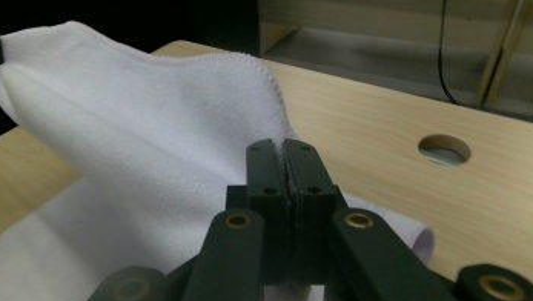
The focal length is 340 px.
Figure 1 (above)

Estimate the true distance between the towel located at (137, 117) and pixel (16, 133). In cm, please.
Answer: 45.9
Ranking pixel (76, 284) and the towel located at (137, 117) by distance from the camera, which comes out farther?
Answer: pixel (76, 284)
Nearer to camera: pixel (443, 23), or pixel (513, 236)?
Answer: pixel (513, 236)
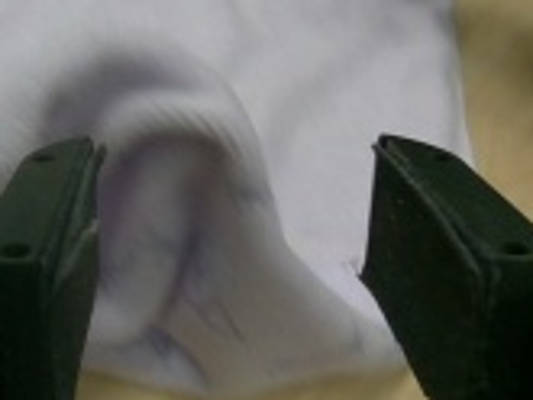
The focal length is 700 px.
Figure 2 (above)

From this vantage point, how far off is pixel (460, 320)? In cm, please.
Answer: 8.1
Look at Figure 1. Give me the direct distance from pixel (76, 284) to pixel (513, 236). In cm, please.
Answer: 37.7
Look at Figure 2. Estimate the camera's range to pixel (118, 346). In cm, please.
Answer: 19.8
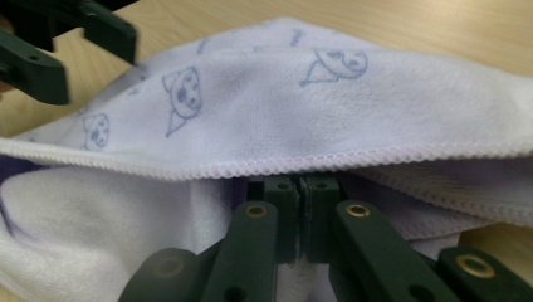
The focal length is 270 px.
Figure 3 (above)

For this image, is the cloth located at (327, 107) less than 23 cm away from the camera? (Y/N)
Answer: Y
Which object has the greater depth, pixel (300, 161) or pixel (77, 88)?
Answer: pixel (77, 88)
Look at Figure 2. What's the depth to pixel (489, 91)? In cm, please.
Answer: 40.5
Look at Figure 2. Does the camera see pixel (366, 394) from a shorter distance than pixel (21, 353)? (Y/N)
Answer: N
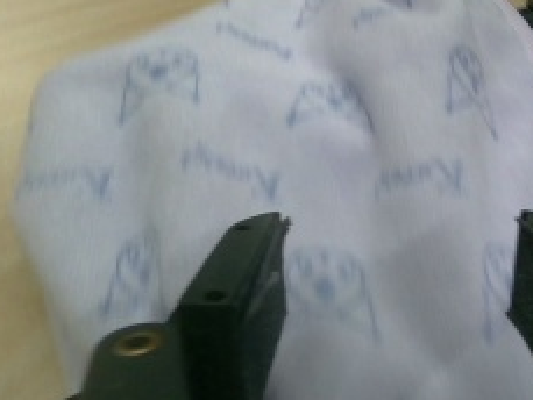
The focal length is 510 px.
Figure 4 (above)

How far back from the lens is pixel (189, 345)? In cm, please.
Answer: 7.2
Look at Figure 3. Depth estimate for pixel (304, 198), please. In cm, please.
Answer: 8.2
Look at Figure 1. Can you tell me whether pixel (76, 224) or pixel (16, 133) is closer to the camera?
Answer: pixel (76, 224)
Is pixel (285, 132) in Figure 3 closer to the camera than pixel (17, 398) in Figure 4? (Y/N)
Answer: Y
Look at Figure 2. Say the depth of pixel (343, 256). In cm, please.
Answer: 26.7
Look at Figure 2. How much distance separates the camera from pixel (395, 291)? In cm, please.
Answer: 9.9
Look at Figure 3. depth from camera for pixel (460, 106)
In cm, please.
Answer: 8.8
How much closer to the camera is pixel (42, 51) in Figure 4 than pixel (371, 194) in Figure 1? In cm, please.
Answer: 8.9
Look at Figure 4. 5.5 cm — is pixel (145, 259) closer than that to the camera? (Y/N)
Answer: N
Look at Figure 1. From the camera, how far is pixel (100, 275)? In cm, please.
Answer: 29.8
